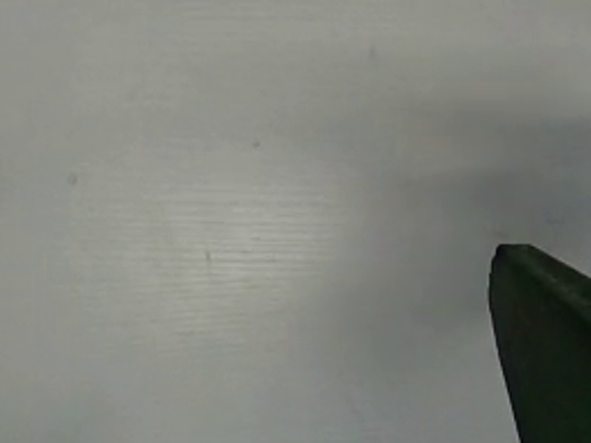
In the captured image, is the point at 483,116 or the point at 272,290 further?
the point at 483,116

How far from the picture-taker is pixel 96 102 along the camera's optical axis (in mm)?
380

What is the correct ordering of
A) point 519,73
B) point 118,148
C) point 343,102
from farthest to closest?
point 519,73 > point 343,102 > point 118,148

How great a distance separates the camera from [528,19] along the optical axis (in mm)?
457

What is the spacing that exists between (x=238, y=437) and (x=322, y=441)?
0.123 feet

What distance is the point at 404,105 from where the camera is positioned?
427mm

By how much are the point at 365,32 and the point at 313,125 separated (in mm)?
56

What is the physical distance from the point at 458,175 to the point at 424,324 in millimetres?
74

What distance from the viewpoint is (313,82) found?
41.4cm

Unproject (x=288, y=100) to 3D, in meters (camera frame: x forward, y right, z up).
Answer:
(0.408, -0.003, 0.056)

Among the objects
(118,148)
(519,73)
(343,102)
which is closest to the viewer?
(118,148)

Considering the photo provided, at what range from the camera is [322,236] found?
403 millimetres

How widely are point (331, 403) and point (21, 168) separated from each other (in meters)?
0.167

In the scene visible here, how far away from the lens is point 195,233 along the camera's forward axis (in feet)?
1.263

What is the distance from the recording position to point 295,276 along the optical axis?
0.396m

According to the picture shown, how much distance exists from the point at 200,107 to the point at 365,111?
80 millimetres

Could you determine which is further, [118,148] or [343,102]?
[343,102]

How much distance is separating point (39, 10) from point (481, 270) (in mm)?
235

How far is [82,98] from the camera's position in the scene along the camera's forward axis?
0.378m

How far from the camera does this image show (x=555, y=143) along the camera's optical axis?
0.450 m

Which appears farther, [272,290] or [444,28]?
[444,28]

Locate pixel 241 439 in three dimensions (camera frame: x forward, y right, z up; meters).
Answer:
(0.378, -0.023, -0.091)

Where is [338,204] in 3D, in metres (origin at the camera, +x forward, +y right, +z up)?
(0.408, 0.019, 0.008)
